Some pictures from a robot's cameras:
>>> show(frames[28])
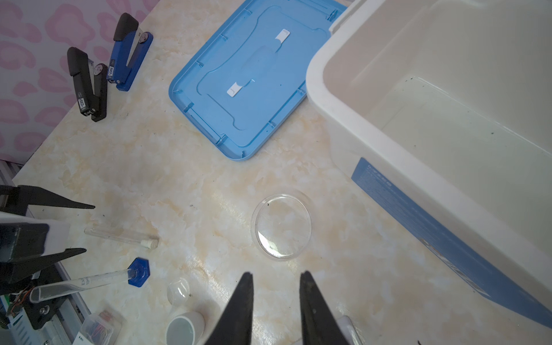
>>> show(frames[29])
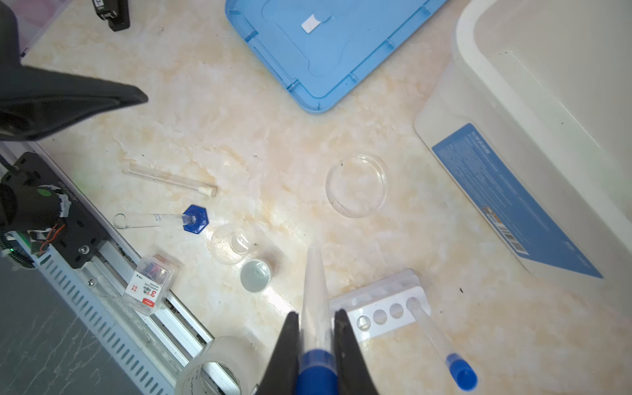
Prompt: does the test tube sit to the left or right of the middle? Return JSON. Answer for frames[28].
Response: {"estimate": "left"}

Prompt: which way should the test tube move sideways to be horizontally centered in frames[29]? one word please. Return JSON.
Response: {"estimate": "right"}

